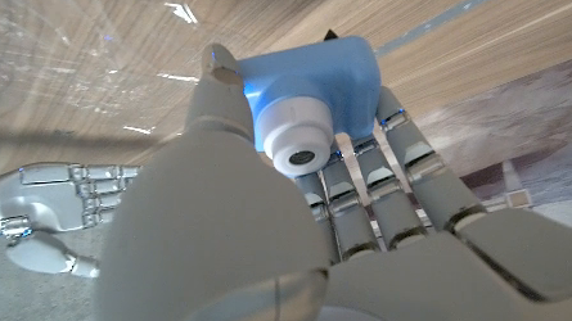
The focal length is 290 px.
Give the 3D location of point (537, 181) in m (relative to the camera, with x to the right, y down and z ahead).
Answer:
(0.373, 0.029, 0.390)

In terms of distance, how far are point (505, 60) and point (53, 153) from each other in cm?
70.9

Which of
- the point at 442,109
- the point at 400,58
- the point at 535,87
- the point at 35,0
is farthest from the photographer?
the point at 442,109

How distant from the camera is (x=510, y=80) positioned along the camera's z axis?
0.441 meters

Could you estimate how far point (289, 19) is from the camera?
27.0 cm

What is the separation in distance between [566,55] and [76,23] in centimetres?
58.6

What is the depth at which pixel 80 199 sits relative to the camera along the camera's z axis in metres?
0.411

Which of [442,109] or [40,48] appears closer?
[40,48]

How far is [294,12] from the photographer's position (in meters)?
0.261

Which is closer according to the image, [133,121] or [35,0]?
[35,0]

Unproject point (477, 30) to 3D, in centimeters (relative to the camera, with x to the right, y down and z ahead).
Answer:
(21.6, -13.4, 31.3)

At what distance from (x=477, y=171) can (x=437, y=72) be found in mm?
179

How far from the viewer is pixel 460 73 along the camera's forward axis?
0.406m

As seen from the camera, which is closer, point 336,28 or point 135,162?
point 336,28

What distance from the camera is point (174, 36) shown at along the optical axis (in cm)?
27.5

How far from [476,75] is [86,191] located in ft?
1.889

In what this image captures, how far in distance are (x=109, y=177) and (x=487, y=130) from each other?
591 mm

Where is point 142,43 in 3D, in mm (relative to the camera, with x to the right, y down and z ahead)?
(-128, -96, 279)

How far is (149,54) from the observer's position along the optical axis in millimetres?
296

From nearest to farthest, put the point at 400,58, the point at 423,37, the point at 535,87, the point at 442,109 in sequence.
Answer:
the point at 423,37 → the point at 400,58 → the point at 535,87 → the point at 442,109

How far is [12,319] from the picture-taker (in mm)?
710

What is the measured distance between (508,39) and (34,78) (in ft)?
1.708

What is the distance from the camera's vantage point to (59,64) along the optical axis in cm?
29.7
